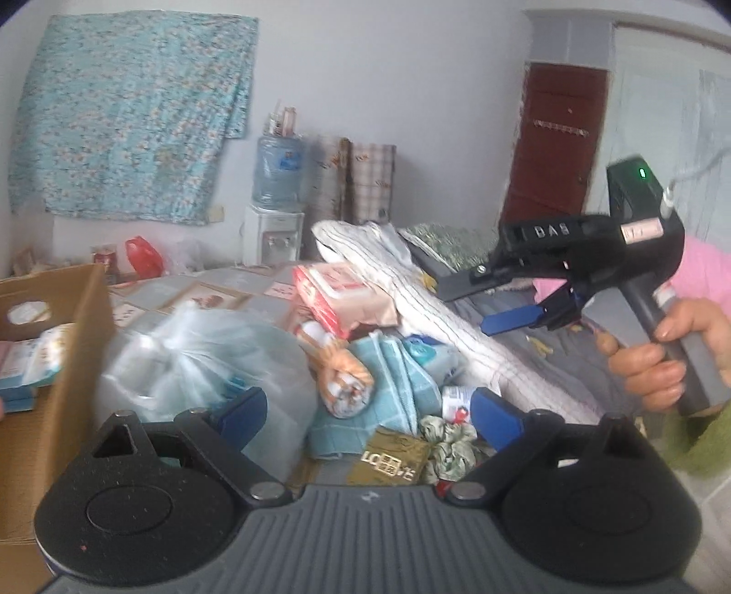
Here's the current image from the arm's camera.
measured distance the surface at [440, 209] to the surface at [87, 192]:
2.36 m.
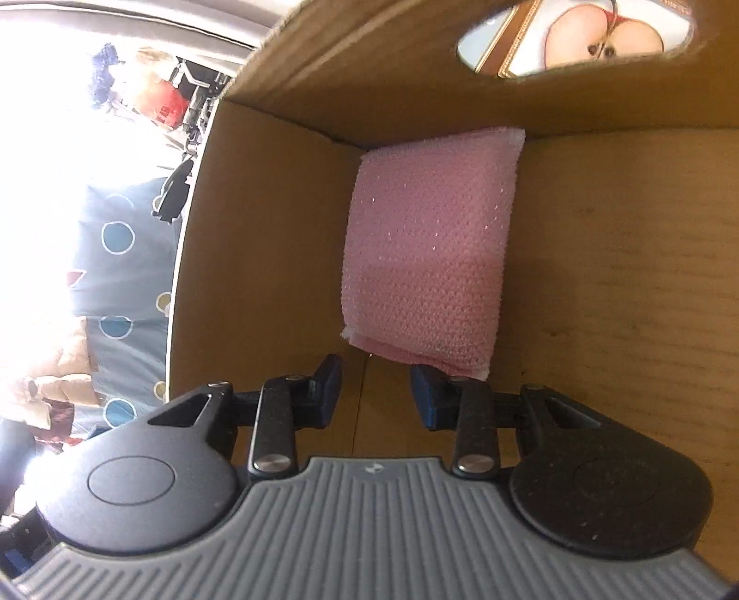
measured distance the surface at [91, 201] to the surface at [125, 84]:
0.81 m.
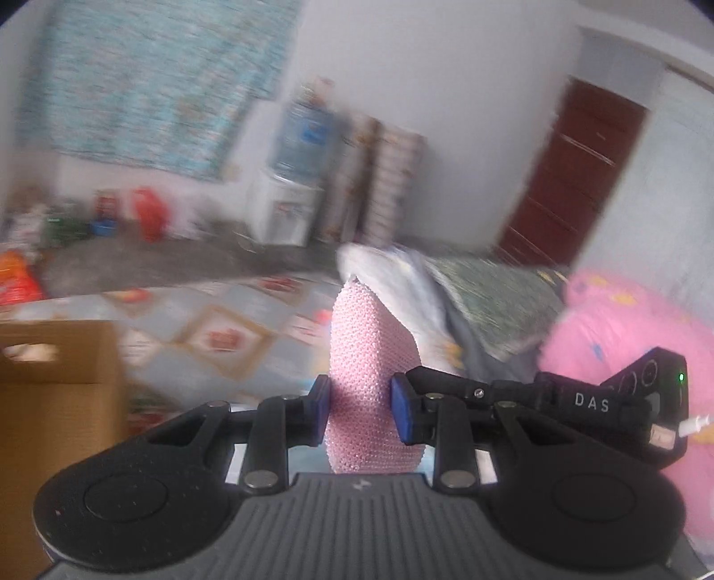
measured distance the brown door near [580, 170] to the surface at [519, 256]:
0.97 m.
